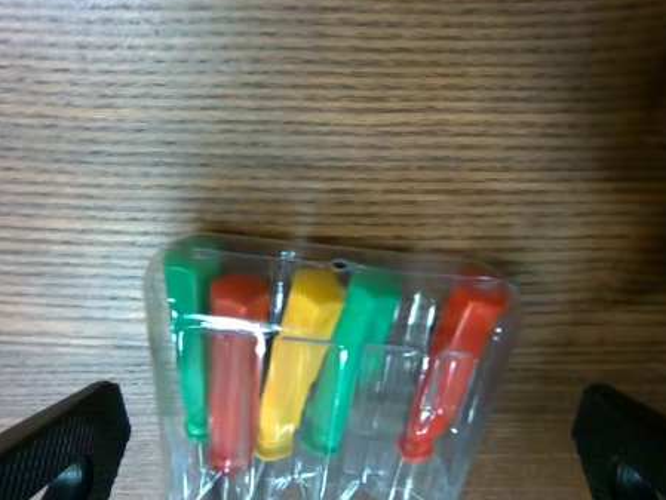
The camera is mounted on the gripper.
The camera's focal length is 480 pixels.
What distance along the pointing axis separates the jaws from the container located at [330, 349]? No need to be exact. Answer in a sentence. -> Ignoring sideways offset, the container is ahead of the fingertips along the tool axis by 1 centimeter.
